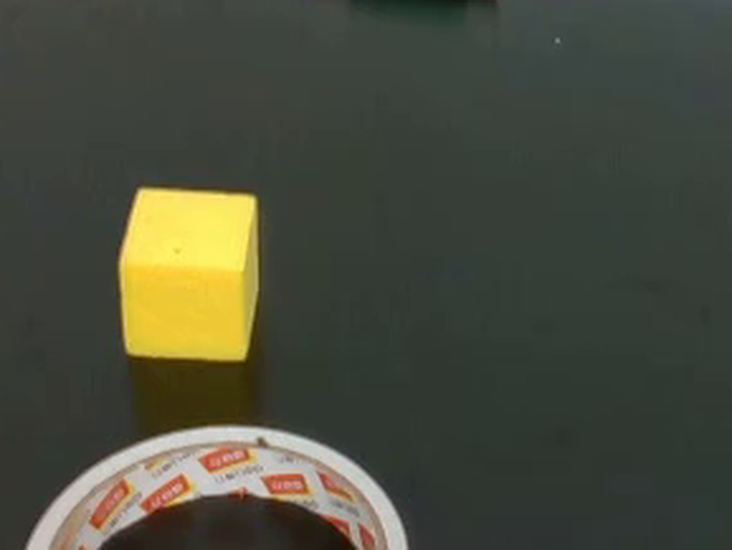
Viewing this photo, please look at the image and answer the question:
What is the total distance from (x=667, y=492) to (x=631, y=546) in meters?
0.024

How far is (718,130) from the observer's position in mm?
574

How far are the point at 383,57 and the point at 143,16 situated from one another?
0.096 meters

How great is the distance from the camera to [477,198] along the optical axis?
535mm

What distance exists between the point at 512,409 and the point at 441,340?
0.037 metres

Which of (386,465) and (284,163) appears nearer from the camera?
(386,465)

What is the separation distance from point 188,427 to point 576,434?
11.2 centimetres

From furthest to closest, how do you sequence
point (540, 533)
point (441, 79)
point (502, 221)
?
point (441, 79)
point (502, 221)
point (540, 533)

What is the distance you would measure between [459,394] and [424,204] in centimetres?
9.5

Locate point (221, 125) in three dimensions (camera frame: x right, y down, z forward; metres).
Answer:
(-0.052, -0.054, 0.563)

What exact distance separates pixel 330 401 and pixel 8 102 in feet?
0.628

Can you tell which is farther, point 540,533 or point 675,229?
point 675,229

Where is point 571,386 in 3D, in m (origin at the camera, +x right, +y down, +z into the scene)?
(0.062, 0.034, 0.463)

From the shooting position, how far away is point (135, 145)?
0.551 meters

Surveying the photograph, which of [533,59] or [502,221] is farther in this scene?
[533,59]

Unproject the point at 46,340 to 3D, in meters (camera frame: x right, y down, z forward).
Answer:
(-0.095, 0.020, 0.472)

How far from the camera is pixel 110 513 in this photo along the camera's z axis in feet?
1.344

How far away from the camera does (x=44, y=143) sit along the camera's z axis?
0.550 m

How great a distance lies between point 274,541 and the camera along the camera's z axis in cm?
41.2

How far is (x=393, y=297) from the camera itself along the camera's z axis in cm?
49.2

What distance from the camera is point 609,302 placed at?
0.495 m

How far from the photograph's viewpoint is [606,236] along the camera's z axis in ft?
1.710

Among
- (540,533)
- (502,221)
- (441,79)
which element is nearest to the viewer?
(540,533)
